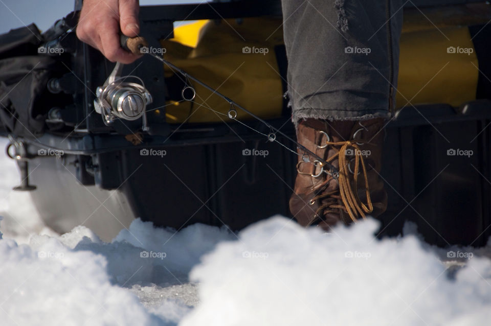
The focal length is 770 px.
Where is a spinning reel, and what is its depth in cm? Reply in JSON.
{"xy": [122, 98], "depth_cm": 130.5}
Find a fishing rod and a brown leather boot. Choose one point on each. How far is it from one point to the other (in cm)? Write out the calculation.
Fishing rod: pixel (139, 102), depth ≈ 131.7 cm
Brown leather boot: pixel (351, 167), depth ≈ 133.7 cm
Offset across the image ≈ 38.1 cm
Depth offset = 133.7 − 131.7 = 2.0 cm
Distance = √(offset across the image² + depth offset²) = √(38.1² + 2.0²) = 38.2 cm
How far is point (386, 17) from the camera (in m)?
1.296
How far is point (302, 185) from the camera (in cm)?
137.4
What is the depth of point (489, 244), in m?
1.653
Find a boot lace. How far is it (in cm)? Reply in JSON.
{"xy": [346, 184], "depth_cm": 132.5}
